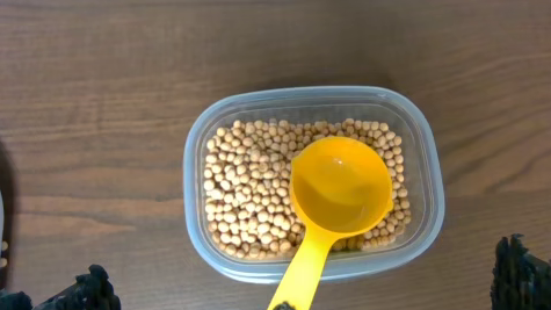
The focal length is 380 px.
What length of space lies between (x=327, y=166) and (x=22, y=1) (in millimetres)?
311

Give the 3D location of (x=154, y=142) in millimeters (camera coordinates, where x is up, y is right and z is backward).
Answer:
(10, -99, -314)

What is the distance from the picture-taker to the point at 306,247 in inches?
8.62

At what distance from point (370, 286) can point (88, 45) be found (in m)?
0.311

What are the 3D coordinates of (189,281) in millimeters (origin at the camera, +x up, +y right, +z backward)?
(-96, -65, -288)

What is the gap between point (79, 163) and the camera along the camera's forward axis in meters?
0.308

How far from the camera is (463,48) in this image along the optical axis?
0.346m

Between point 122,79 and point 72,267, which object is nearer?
point 72,267

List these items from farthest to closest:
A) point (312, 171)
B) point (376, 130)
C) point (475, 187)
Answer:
point (475, 187) → point (376, 130) → point (312, 171)

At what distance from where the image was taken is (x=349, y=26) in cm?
34.7

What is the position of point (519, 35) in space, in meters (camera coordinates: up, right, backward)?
(0.116, 0.236, -0.352)

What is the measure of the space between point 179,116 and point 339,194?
0.507 feet

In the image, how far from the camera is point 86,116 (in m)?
0.318

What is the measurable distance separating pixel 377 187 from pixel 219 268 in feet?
0.362

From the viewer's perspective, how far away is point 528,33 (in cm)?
35.3

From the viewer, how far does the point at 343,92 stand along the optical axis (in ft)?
0.821

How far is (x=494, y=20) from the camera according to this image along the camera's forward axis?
1.165ft

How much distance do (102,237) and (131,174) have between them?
0.052m

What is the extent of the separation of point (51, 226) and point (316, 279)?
0.213 m

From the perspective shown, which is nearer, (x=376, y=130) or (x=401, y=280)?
(x=376, y=130)

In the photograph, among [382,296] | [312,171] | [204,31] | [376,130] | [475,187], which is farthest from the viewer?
[204,31]

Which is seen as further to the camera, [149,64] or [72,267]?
[149,64]

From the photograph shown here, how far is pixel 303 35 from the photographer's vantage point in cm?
34.3
